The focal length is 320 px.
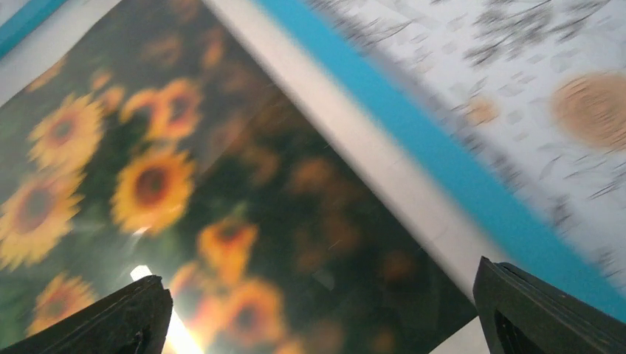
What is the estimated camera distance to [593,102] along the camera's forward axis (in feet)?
0.490

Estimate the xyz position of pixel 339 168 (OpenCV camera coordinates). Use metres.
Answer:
(0.013, -0.006, 0.165)

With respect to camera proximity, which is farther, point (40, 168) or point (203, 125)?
point (40, 168)

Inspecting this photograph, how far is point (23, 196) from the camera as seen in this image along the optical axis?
0.725 ft

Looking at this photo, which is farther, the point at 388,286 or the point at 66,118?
the point at 66,118

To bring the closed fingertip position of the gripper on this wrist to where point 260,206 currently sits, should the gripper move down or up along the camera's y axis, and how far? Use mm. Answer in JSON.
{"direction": "up", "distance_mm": 19}

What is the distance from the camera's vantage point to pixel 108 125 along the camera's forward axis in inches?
8.50

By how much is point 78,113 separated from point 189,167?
110 millimetres

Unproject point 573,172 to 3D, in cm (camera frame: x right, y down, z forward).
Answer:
(11.9, -0.3, 14.4)

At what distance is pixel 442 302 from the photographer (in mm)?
139

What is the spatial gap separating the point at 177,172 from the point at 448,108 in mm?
159

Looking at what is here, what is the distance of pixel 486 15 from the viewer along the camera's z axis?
17.5cm

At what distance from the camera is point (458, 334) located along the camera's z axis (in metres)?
0.135

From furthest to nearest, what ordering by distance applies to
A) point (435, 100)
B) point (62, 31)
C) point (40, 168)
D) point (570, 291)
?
point (62, 31) → point (40, 168) → point (435, 100) → point (570, 291)

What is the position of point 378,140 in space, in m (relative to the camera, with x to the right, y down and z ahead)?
(0.033, -0.020, 0.165)

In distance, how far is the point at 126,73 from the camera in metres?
0.223

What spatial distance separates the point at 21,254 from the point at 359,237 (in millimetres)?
224

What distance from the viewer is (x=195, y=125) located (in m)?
0.196

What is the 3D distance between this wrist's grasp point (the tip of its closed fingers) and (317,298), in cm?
6.1

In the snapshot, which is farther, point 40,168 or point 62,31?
point 62,31

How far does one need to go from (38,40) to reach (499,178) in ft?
1.159

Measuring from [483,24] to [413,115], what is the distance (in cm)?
6.8

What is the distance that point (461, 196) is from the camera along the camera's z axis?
148mm

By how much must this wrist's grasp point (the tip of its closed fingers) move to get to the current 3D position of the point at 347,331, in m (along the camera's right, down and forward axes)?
(0.013, 0.036, 0.050)

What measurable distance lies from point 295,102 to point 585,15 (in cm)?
15.6

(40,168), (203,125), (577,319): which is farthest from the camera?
(40,168)

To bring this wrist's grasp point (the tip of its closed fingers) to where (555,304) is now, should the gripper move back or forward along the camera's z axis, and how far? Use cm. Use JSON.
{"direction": "back", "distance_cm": 2.8}
